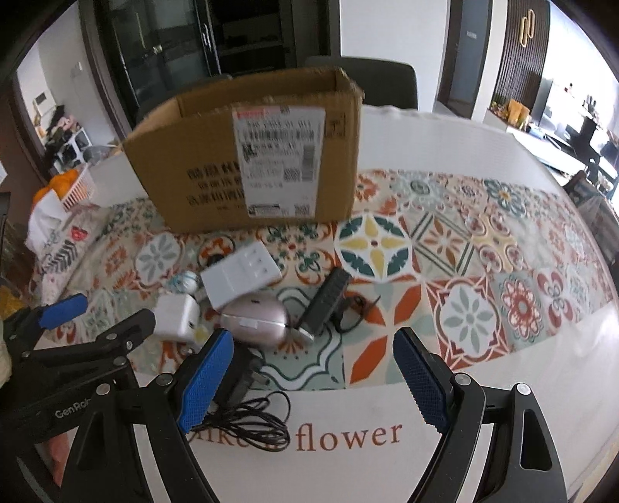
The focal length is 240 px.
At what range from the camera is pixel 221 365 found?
0.09 metres

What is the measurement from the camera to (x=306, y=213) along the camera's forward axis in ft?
0.85

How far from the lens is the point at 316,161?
20.2 cm

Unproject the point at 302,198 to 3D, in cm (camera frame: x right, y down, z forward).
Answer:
(-1.1, -7.0, 23.9)

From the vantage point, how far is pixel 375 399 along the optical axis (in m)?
0.18

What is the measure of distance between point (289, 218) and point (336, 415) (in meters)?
0.21

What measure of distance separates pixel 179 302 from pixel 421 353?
0.685 ft

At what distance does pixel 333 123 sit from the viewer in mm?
170

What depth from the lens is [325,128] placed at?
6.82 inches

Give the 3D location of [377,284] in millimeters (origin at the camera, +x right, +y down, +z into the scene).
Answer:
(65, 18, 235)

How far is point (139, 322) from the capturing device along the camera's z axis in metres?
0.12

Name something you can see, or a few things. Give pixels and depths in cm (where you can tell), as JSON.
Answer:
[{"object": "coiled cord", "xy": [240, 375]}, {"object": "pink rounded case", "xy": [255, 319], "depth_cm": 19.0}, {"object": "white flat adapter", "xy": [240, 275], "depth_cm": 22.9}, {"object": "white square charger", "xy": [178, 317], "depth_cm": 19.4}, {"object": "open cardboard box", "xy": [252, 155], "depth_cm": 19.2}]

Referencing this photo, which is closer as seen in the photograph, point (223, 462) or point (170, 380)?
point (170, 380)

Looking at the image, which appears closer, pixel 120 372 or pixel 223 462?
pixel 120 372

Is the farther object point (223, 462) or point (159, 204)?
point (159, 204)

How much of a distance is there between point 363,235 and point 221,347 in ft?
0.69

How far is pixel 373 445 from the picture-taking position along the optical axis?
0.507ft

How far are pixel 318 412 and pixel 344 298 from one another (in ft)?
0.33
